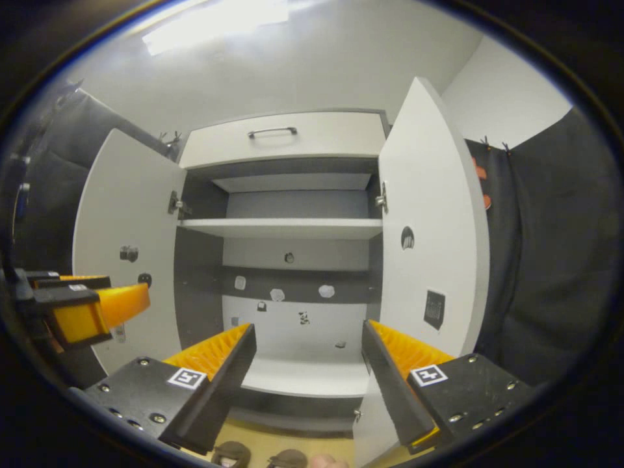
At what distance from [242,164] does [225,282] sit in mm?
477

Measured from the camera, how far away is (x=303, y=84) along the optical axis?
1.317 m

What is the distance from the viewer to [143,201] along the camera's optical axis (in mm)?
314

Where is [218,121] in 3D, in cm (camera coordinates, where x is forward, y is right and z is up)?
(45.8, -25.4, 35.3)

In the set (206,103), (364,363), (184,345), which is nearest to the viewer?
(184,345)

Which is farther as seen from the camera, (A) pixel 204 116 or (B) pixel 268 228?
(A) pixel 204 116

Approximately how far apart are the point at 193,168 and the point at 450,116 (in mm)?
525

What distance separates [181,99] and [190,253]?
1777 mm

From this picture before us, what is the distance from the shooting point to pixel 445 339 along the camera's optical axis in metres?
0.135

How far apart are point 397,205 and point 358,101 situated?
62.11 inches

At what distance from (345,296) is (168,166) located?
0.657m

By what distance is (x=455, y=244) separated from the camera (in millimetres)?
148

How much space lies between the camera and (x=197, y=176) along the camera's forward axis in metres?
0.490

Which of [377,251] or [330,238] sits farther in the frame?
[330,238]

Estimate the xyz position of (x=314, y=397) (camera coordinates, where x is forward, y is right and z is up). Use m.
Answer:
(0.366, 0.010, -0.457)

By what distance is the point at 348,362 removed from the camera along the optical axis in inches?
21.42

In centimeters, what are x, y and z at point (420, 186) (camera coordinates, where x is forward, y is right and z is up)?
(21.9, 12.8, 6.5)

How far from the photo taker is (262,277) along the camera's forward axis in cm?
68.0

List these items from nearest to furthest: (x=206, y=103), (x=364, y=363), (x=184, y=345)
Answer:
(x=184, y=345)
(x=364, y=363)
(x=206, y=103)

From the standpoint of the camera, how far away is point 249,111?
132.9 centimetres

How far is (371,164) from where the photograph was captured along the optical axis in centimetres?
42.0

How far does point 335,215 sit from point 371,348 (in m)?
0.588

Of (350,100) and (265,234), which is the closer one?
(265,234)
